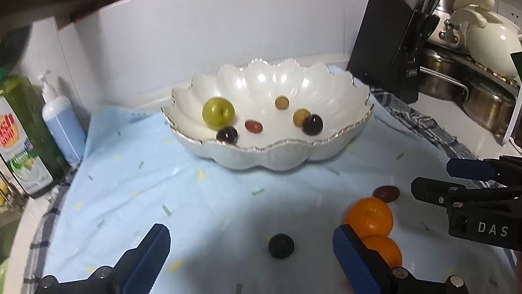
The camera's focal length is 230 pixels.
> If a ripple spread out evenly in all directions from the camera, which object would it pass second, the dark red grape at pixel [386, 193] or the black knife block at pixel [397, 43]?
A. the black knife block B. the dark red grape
A. the black knife block
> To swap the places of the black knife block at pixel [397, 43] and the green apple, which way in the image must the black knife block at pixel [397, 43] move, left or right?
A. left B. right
A. left
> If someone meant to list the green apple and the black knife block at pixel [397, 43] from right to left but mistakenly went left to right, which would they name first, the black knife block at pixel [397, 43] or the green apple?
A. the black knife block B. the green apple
B. the green apple
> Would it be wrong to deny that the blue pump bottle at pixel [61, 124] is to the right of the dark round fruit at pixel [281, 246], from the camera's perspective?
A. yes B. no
B. no
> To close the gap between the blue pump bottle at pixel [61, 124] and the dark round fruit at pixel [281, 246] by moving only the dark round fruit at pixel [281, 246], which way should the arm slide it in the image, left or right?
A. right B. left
B. left
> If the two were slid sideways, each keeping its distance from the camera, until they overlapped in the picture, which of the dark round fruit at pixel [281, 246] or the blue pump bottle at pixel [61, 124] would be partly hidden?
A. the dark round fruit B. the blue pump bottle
B. the blue pump bottle
